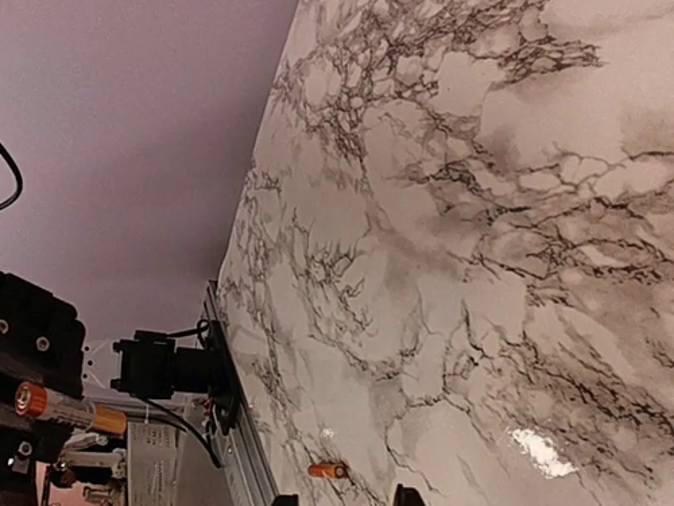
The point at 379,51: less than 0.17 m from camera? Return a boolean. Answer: False
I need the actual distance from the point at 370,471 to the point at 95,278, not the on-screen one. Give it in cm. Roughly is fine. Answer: 62 cm.
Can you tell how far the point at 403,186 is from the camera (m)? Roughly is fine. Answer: 0.29 m.
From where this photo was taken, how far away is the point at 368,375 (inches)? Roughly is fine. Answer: 12 in.
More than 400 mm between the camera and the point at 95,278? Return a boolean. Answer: True
